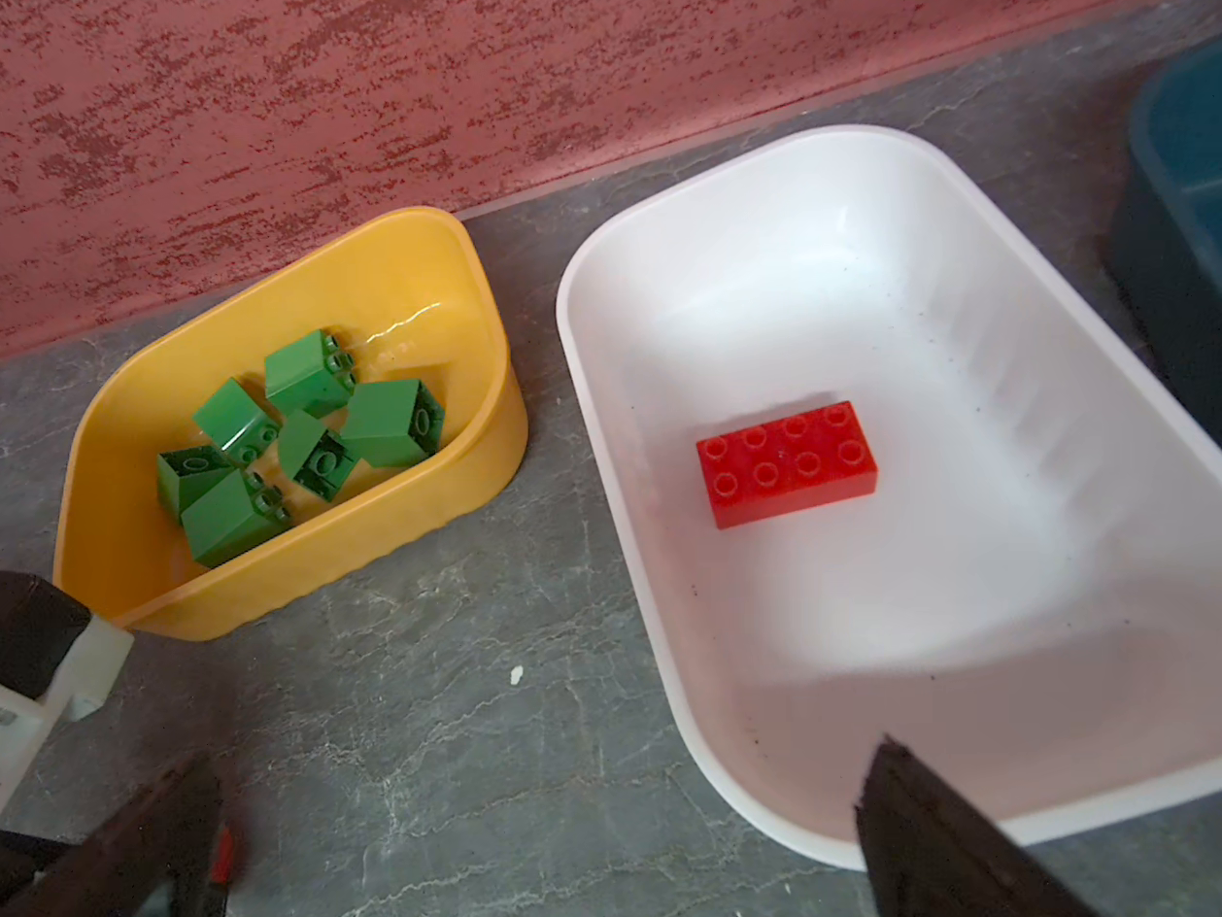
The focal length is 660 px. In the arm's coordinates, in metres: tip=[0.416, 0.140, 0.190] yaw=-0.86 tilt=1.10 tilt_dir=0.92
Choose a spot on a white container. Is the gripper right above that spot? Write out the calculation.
White container: at (1063, 610)
Going straight down, the gripper lands at: (711, 850)
Gap right in the picture ≈ 0.129 m
Gap up in the picture ≈ 0.063 m
Picture right, in the arm's axes = (cos(yaw), sin(yaw)) = (cos(-0.86), sin(-0.86)) = (0.652, -0.758)
Picture up, in the arm's axes = (-sin(yaw), cos(yaw)) = (0.758, 0.652)
Move = gap right × picture right + gap up × picture up = 0.129 × (0.652, -0.758) + 0.063 × (0.758, 0.652) = (0.132, -0.057) m
Goal = tip + move = (0.416, 0.140) + (0.132, -0.057) = (0.548, 0.083) m
Length of the move = √(0.132² + (-0.057)²) = 0.144 m
Lined up (within 0.02 m)? 0.144 ≥ 0.02, so no
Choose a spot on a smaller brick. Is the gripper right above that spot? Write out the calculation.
Smaller brick: at (396, 420)
Going straight down, the gripper lands at: (711, 850)
Gap right in the picture ≈ -0.122 m
Gap up in the picture ≈ 0.172 m
Picture right, in the arm's axes = (cos(yaw), sin(yaw)) = (cos(-0.86), sin(-0.86)) = (0.652, -0.758)
Picture up, in the arm's axes = (-sin(yaw), cos(yaw)) = (0.758, 0.652)
Move = gap right × picture right + gap up × picture up = -0.122 × (0.652, -0.758) + 0.172 × (0.758, 0.652) = (0.051, 0.205) m
Goal = tip + move = (0.416, 0.140) + (0.051, 0.205) = (0.467, 0.345) m
Length of the move = √(0.051² + 0.205²) = 0.211 m
Lined up (within 0.02 m)? 0.211 ≥ 0.02, so no
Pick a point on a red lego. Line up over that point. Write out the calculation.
Red lego: at (791, 464)
Going straight down, the gripper lands at: (711, 850)
Gap right in the picture ≈ 0.054 m
Gap up in the picture ≈ 0.120 m
Picture right, in the arm's axes = (cos(yaw), sin(yaw)) = (cos(-0.86), sin(-0.86)) = (0.652, -0.758)
Picture up, in the arm's axes = (-sin(yaw), cos(yaw)) = (0.758, 0.652)
Move = gap right × picture right + gap up × picture up = 0.054 × (0.652, -0.758) + 0.120 × (0.758, 0.652) = (0.126, 0.037) m
Goal = tip + move = (0.416, 0.140) + (0.126, 0.037) = (0.542, 0.177) m
Length of the move = √(0.126² + 0.037²) = 0.131 m
Lined up already (within 0.02 m)? 0.131 ≥ 0.02, so no
